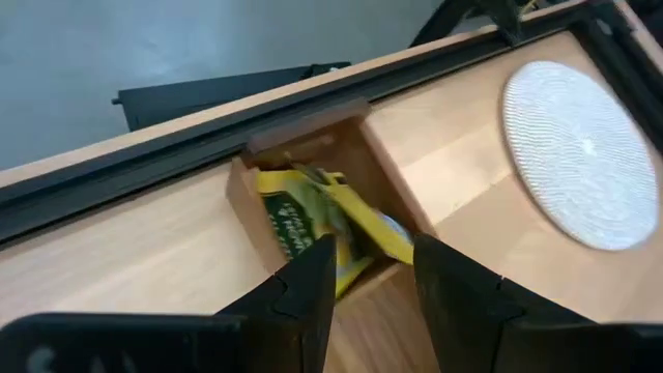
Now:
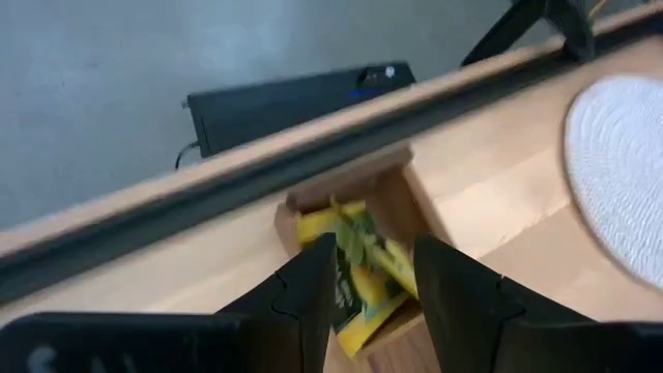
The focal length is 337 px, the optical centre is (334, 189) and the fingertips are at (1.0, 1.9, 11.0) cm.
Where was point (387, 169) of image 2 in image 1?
[345, 123]
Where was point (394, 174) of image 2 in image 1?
[353, 131]
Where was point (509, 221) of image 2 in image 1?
[462, 188]
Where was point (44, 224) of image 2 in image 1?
out of view
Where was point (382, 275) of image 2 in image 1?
[346, 237]
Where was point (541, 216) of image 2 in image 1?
[488, 183]
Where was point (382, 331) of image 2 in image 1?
[350, 290]
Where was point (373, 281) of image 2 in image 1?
[338, 239]
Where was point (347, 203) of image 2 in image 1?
[306, 164]
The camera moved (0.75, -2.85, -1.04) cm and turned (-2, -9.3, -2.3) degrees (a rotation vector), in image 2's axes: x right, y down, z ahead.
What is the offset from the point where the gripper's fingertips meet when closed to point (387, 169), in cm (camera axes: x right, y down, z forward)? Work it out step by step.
Same point in image 1: (345, 123)
Lens distortion: small
Corrected for the turn = (345, 123) rotated by (2, 9.3, 2.3) degrees = (404, 111)
Shift in y = 111 - 169 = -58 px
Pixels from centre = 111 - 189 = -78 px
Depth = (focal length * move down - pixels from centre * move ahead) / shift = (337 * (-2.85) - (-78) * (-1.04)) / (-58) = (-960.45 - 81.12) / (-58) = -1041.57 / (-58) = 18.0 cm
Right of the camera = (x - centre x) * depth / focal length = (387 - 334) * 18.0 / 337 = 2.8 cm
Down from the camera = (y - centre y) * depth / focal length = (169 - 189) * 18.0 / 337 = -1.1 cm
From the fingertips = (right, down, depth) - fingertips = (2.8, -1.1, 18.0) - (1.0, 1.9, 11.0) = (1.8, -3.0, 7.0) cm
Between the fingers? no
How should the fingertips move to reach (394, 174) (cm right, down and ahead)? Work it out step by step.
Same point in image 1: (353, 131)
Lens distortion: small
Corrected for the turn = (353, 131) rotated by (2, 9.3, 2.3) degrees = (412, 119)
Shift in y = 119 - 174 = -55 px
Pixels from centre = 119 - 189 = -70 px
Depth = (focal length * move down - pixels from centre * move ahead) / shift = (337 * (-2.85) - (-70) * (-1.04)) / (-55) = (-960.45 - 72.8) / (-55) = -1033.25 / (-55) = 18.8 cm
Right of the camera = (x - centre x) * depth / focal length = (394 - 334) * 18.8 / 337 = 3.3 cm
Down from the camera = (y - centre y) * depth / focal length = (174 - 189) * 18.8 / 337 = -0.8 cm
From the fingertips = (right, down, depth) - fingertips = (3.3, -0.8, 18.8) - (1.0, 1.9, 11.0) = (2.3, -2.7, 7.8) cm
Between the fingers? no
